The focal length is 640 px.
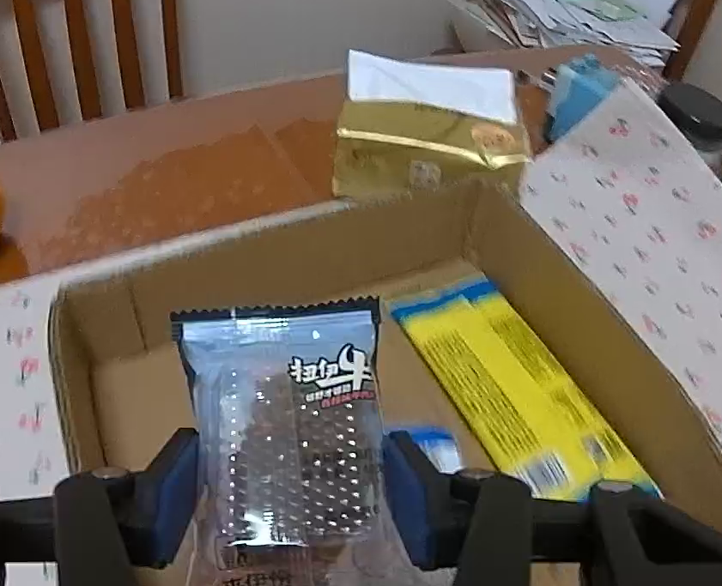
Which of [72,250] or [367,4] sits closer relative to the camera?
[72,250]

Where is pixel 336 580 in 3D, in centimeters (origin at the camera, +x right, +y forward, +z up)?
(-0.4, 12.9, -6.3)

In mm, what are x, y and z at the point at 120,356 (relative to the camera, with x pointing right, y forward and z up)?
(-128, 325, -34)

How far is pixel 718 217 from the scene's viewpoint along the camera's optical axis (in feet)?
1.443

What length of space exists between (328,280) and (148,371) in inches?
4.41

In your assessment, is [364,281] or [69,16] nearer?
[364,281]

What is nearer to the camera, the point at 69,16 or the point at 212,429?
the point at 212,429

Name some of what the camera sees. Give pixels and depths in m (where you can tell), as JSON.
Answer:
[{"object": "cardboard box", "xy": [627, 343], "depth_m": 0.289}, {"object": "clear snack packet", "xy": [282, 433]}, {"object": "yellow packet", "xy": [516, 395], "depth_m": 0.309}, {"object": "gold tissue pack", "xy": [426, 146], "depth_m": 0.413}]

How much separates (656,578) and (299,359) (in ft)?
0.353

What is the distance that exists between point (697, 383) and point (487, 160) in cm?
20.1

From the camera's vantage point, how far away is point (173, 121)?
512 mm

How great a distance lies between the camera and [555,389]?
31.3cm

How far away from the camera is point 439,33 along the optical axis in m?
1.367

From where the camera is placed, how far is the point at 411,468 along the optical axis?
0.121 metres

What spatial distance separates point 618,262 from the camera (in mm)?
436

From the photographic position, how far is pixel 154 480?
0.107 metres

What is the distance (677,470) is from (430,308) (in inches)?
6.36

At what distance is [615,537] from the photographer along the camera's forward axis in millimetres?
81
